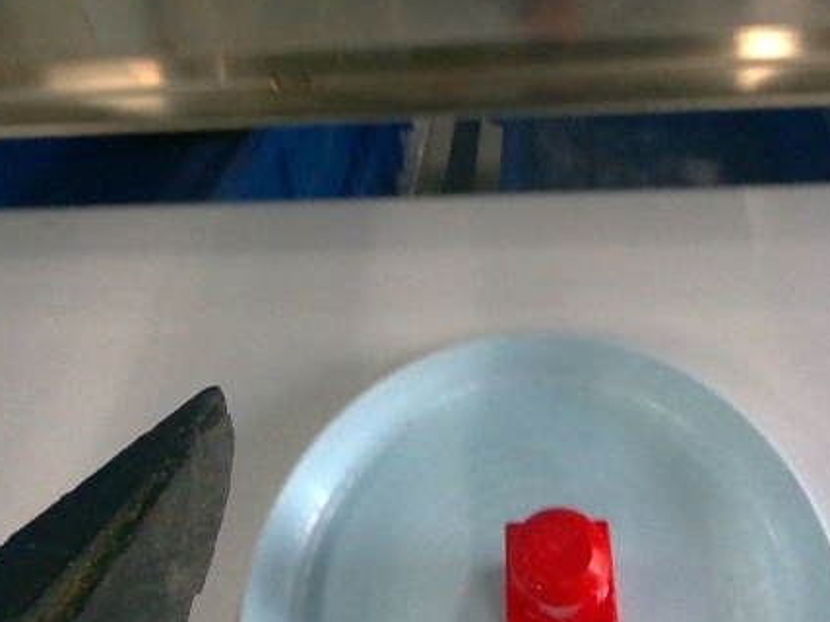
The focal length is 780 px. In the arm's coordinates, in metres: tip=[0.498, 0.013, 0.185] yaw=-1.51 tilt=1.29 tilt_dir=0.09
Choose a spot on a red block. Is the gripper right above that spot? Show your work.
Red block: pixel (561, 586)
Spot straight below the gripper: below the image
Gap right in the image ≈ 0.000 m
Gap up in the image ≈ 0.018 m
Image right, in the arm's axes = (cos(yaw), sin(yaw)) = (cos(-1.51), sin(-1.51)) = (0.061, -0.998)
Image up, in the arm's axes = (-sin(yaw), cos(yaw)) = (0.998, 0.061)
Move = gap right × image right + gap up × image up = 0.000 × (0.061, -0.998) + 0.018 × (0.998, 0.061) = (0.018, 0.001) m
Target = tip + move = (0.498, 0.013) + (0.018, 0.001) = (0.516, 0.014) m
Distance to move = √(0.018² + 0.001²) = 0.018 m
Lined up (within 0.02 m)? 0.018 < 0.02, so yes
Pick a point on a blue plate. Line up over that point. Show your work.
Blue plate: pixel (410, 537)
Spot straight below the gripper: below the image
Gap right in the image ≈ -0.050 m
Gap up in the image ≈ 0.051 m
Image right, in the arm's axes = (cos(yaw), sin(yaw)) = (cos(-1.51), sin(-1.51)) = (0.061, -0.998)
Image up, in the arm's axes = (-sin(yaw), cos(yaw)) = (0.998, 0.061)
Move = gap right × image right + gap up × image up = -0.050 × (0.061, -0.998) + 0.051 × (0.998, 0.061) = (0.048, 0.053) m
Target = tip + move = (0.498, 0.013) + (0.048, 0.053) = (0.546, 0.066) m
Distance to move = √(0.048² + 0.053²) = 0.072 m
Lined up before moving (within 0.02 m)? 0.072 ≥ 0.02, so no
